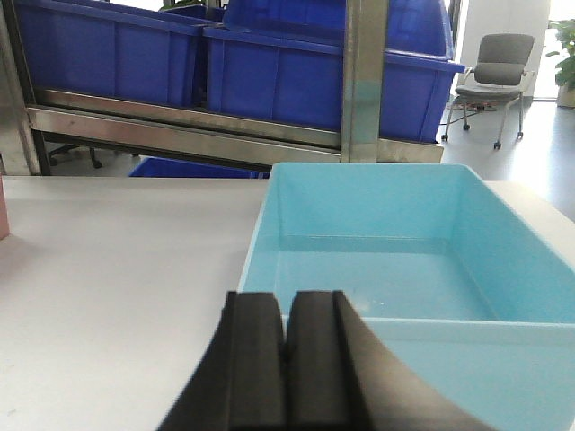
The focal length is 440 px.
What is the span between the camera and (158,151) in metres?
0.795

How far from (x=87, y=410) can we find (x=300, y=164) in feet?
1.096

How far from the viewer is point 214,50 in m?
0.786

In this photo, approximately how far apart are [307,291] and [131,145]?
2.467 ft

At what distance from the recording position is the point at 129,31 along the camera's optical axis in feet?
2.537

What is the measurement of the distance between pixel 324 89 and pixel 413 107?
0.540 feet

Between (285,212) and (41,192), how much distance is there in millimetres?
411

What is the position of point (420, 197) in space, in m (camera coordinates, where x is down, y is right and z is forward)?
(-0.003, 0.164, 0.547)

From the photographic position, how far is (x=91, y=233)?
0.578 meters

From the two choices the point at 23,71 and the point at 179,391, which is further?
the point at 23,71

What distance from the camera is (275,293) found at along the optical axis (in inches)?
18.41

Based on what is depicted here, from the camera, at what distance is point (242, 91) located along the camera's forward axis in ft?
2.649

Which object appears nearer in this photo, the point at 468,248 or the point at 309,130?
the point at 468,248

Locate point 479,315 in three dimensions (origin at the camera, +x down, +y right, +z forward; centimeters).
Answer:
(11.0, 18.4, 42.7)

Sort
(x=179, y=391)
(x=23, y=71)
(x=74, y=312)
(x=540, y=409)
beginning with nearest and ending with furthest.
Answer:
(x=540, y=409), (x=179, y=391), (x=74, y=312), (x=23, y=71)

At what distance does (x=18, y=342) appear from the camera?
39.8cm

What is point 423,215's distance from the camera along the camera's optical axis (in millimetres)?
555

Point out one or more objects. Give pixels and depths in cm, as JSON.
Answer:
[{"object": "blue tub", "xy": [422, 354], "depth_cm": 27.2}]
